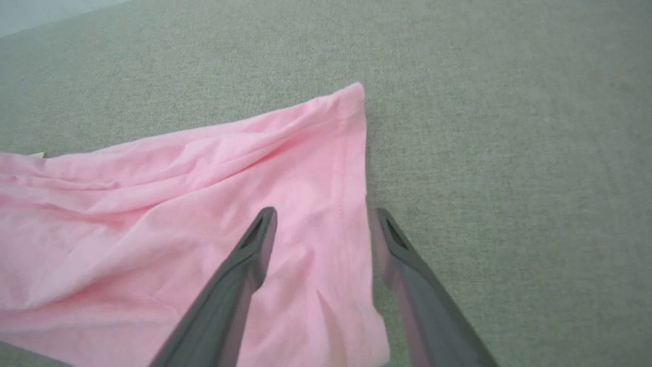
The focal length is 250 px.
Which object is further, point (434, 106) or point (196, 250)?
point (434, 106)

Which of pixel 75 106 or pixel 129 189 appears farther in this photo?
pixel 75 106

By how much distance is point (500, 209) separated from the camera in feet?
0.444

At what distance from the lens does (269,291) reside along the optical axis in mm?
132

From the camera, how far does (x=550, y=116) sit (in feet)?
0.493

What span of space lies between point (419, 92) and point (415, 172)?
0.202 feet

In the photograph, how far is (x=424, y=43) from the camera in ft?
0.618

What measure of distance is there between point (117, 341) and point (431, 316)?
6.36 inches

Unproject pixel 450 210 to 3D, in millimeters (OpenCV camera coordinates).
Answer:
(68, 4, 138)

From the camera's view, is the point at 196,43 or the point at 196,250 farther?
the point at 196,43

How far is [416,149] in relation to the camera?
0.154 metres

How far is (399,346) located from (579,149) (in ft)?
0.497

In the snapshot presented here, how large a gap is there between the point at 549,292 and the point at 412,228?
0.072m

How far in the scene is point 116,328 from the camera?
0.433 feet

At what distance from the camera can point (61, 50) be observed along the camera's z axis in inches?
10.63

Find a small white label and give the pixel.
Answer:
(42, 154)

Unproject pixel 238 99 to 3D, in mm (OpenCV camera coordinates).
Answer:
(-66, -77, 187)

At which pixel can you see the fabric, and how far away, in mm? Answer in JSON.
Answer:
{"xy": [179, 218], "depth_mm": 142}

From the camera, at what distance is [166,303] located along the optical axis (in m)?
0.134
